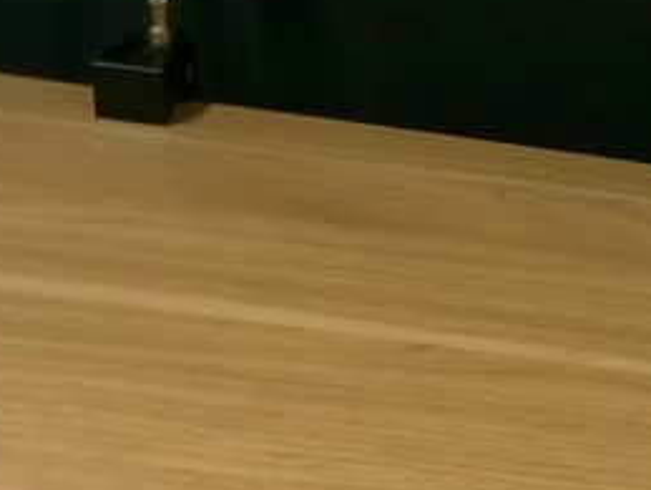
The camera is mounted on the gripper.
the point at (x=247, y=368) camera distance = 396 millimeters
far object the point at (x=99, y=207) vs the point at (x=642, y=28) = The point at (x=642, y=28)
the point at (x=159, y=124) vs the point at (x=375, y=290) nearer = The point at (x=375, y=290)
the point at (x=310, y=473) camera distance = 341 millimeters
depth reading for the point at (x=129, y=169) = 551 millimeters
the point at (x=375, y=290) → the point at (x=99, y=207) length = 152 millimeters
